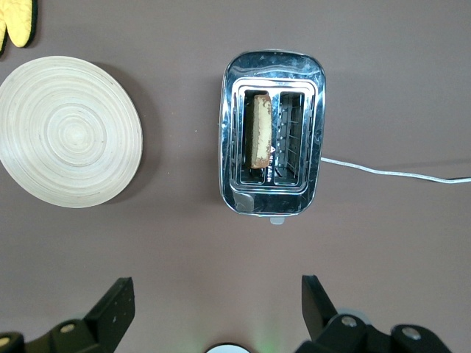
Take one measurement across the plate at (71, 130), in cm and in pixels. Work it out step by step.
Real span ≈ 30.1 cm
Opposite edges: (71, 57), (71, 207)
Apparent span = 207 − 57 = 150 px
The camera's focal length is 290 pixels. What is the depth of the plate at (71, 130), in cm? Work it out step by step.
Distance from the camera = focal length × real span / apparent span = 290 × 30.1 / 150 = 58.2 cm
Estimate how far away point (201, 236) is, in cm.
64.9
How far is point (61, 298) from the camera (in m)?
0.687
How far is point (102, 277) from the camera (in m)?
0.674
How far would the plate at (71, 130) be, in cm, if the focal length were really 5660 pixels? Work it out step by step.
Distance from the camera = focal length × real span / apparent span = 5660 × 30.1 / 150 = 1135.8 cm
